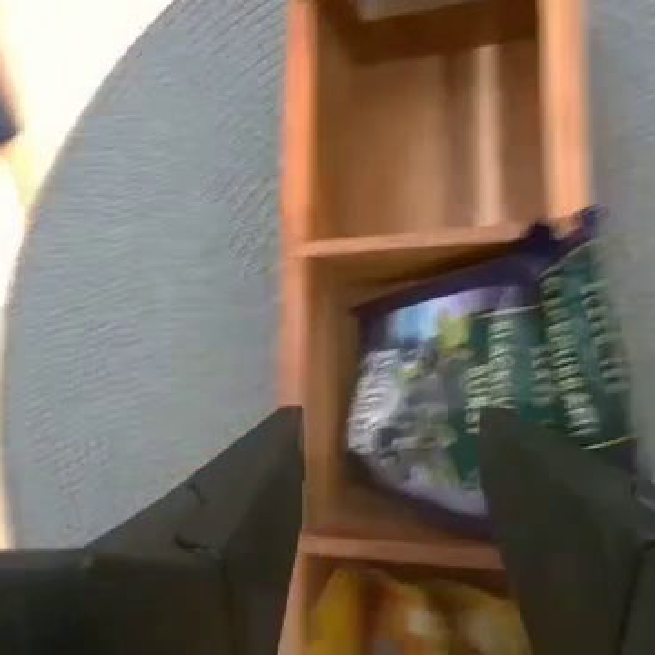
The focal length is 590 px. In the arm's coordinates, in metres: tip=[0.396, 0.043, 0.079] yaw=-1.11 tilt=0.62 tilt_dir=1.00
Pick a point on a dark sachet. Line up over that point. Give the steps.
Dark sachet: at (483, 388)
Going straight down, the gripper lands at: (438, 431)
Offset right in the image ≈ 0.012 m
Offset up in the image ≈ 0.010 m
Image right, in the arm's axes = (cos(yaw), sin(yaw)) = (cos(-1.11), sin(-1.11)) = (0.445, -0.896)
Image up, in the arm's axes = (-sin(yaw), cos(yaw)) = (0.896, 0.445)
Move = offset right · image right + offset up · image up = 0.012 · (0.445, -0.896) + 0.010 · (0.896, 0.445) = (0.014, -0.006) m
New position = tip + move = (0.396, 0.043) + (0.014, -0.006) = (0.410, 0.037) m
Length of the move = √(0.014² + (-0.006)²) = 0.015 m
Already lined up (within 0.02 m)? 0.015 < 0.02, so yes
